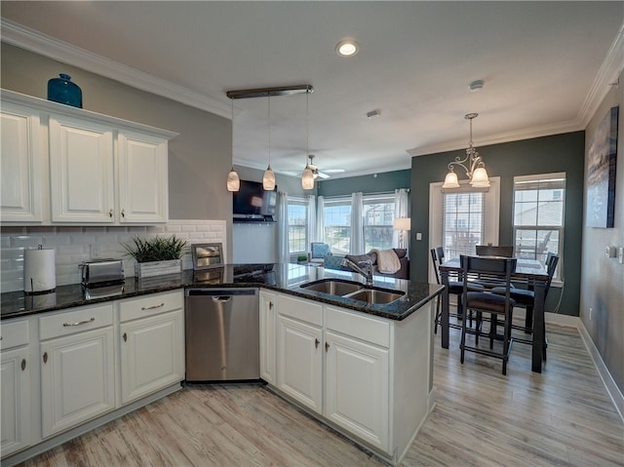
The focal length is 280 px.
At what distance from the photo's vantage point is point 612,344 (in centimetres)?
235

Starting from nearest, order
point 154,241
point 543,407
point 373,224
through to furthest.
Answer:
point 543,407 → point 154,241 → point 373,224

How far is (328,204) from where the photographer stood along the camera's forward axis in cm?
788

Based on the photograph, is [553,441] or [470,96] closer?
[553,441]

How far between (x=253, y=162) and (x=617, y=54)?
547cm

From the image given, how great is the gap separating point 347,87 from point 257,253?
15.1 feet

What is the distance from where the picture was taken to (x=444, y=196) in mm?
4930

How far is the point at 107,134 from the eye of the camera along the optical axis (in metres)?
2.18

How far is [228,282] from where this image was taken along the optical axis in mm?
2381

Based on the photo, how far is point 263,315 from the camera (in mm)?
2352

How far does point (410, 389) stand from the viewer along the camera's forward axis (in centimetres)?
179

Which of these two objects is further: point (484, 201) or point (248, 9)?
point (484, 201)

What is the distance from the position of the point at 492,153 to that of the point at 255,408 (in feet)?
15.6

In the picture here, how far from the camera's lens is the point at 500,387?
243 cm

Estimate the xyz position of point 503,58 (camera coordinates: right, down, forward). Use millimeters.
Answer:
(1542, -1412, 2258)

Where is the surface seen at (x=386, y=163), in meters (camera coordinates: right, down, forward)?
(1.67, -1.57, 6.28)

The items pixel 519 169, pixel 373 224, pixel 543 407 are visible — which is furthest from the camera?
pixel 373 224

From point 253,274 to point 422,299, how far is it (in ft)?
5.09

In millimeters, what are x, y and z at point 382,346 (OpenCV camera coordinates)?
(401, 641, 1591)

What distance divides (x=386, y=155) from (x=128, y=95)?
4377 mm

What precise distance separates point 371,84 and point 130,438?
135 inches

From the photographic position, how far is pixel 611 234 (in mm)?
2418

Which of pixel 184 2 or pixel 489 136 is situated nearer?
pixel 184 2
